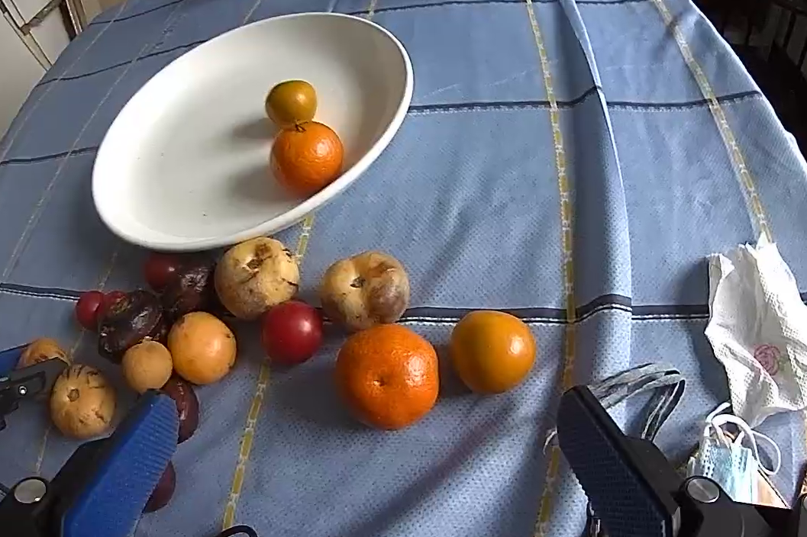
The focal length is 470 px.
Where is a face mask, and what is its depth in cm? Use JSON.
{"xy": [729, 453], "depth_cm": 13.8}
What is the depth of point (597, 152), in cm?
26.3
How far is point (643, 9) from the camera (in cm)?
34.7
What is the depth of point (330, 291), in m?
0.231
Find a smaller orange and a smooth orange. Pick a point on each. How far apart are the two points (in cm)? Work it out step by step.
Smaller orange: pixel (305, 160), depth ~ 26.7 cm
Smooth orange: pixel (385, 364), depth ~ 19.2 cm
Difference in the image plane ~ 11.0 cm
Depth difference = 26.7 - 19.2 = 7.5 cm
Total distance = sqrt(difference in the image plane**2 + depth difference**2) = sqrt(11.0**2 + 7.5**2) = 13.3 cm
